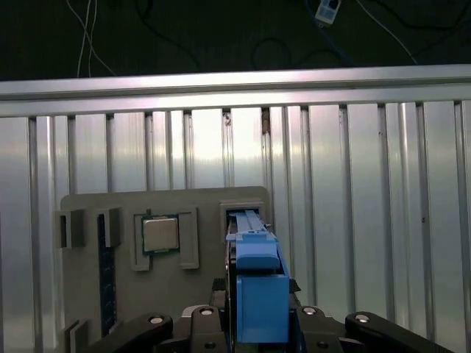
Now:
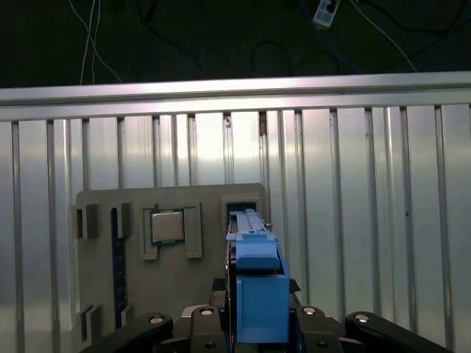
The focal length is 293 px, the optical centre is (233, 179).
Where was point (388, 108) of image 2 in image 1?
[403, 104]
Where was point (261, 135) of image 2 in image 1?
[264, 134]
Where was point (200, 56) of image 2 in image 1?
[199, 53]
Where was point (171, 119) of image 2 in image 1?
[166, 116]
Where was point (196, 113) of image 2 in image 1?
[192, 109]
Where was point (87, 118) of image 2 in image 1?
[73, 114]
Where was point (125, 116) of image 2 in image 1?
[115, 113]
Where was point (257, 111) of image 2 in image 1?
[259, 107]
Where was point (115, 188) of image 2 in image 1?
[104, 192]
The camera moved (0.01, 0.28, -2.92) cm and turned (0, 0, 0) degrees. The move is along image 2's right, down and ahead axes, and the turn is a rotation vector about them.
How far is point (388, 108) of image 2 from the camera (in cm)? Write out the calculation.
In image 1: (403, 104)
Lens distortion: small
With the camera's turn undone = (403, 104) rotated by (0, 0, 0) degrees = (403, 104)
Shift in x = 403 - 388 = 15 px
Pixels from centre = 403 - 233 = 170 px
Depth = (focal length * move right - pixels from centre * move ahead) / shift = (293 * 0.01 - 170 * (-2.92)) / 15 = (2.93 - (-496.4)) / 15 = 499.33 / 15 = 33.3 cm
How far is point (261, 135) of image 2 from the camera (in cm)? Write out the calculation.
In image 1: (264, 134)
Lens distortion: small
With the camera's turn undone = (264, 134) rotated by (0, 0, 0) degrees = (264, 134)
Shift in x = 264 - 261 = 3 px, too small to triangulate
Depth by eye ≈ 33.4 cm
